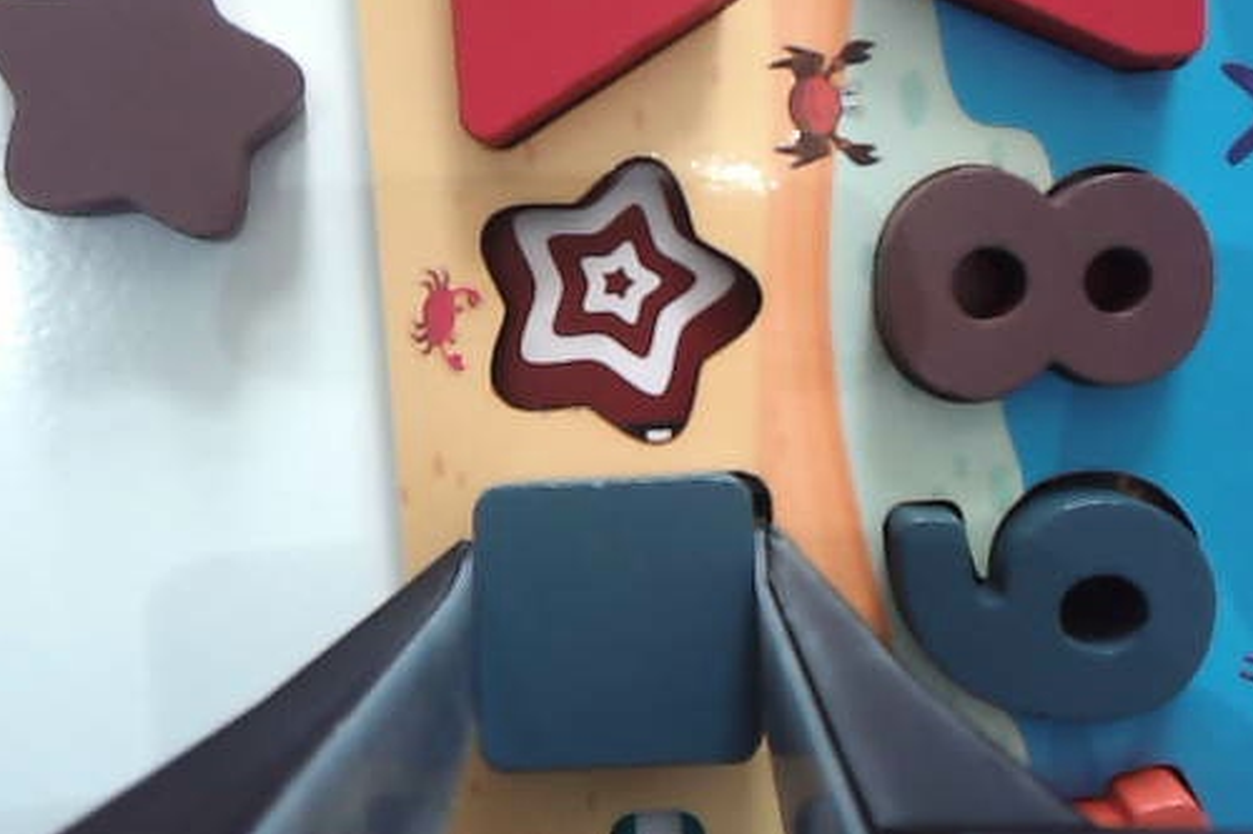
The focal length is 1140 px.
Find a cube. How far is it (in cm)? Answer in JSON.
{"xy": [617, 614], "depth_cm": 11.7}
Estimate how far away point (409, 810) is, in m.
0.094
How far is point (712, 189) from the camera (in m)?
0.132
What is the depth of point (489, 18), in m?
0.123
